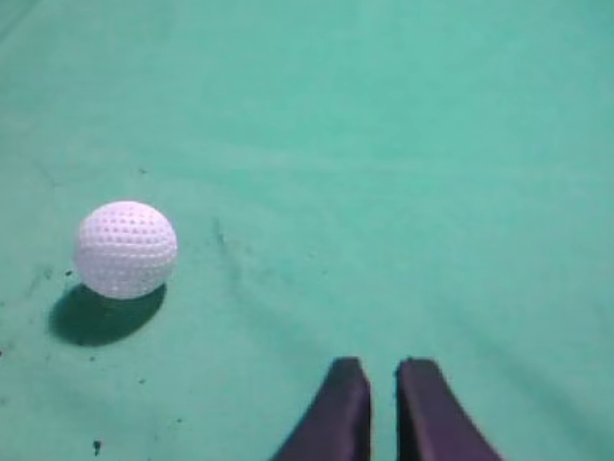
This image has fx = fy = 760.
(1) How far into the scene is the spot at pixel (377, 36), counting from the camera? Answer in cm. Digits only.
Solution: 51.3
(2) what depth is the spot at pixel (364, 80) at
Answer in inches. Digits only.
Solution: 18.4
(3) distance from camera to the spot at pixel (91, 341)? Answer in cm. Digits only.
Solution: 31.7
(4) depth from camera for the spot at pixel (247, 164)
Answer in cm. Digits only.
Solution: 40.4
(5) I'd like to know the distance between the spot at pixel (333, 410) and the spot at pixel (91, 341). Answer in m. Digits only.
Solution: 0.238
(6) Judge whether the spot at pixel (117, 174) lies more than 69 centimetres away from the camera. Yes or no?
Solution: No.
